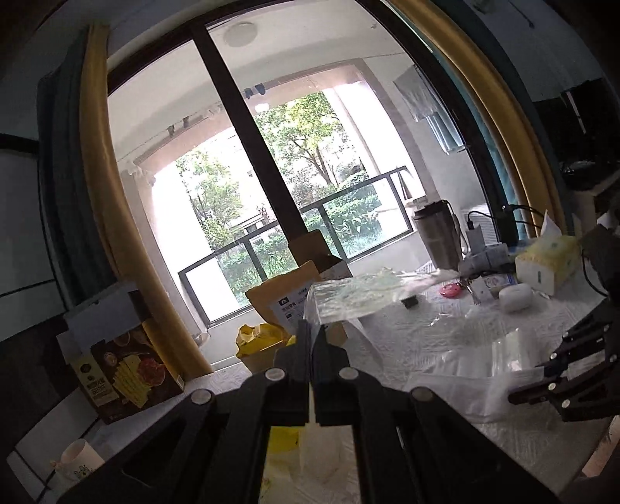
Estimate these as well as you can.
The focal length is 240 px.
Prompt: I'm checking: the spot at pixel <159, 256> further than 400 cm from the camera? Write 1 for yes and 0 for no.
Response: 0

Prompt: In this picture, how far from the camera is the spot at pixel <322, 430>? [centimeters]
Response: 25.7 cm.

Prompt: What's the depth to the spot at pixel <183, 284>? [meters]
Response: 2.186 m.

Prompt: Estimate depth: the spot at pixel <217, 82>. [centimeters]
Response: 64.2 cm.

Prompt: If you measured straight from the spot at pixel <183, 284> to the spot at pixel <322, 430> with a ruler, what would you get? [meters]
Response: 2.305 m.

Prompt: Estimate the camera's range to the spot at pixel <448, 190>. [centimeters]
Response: 191.6 cm.

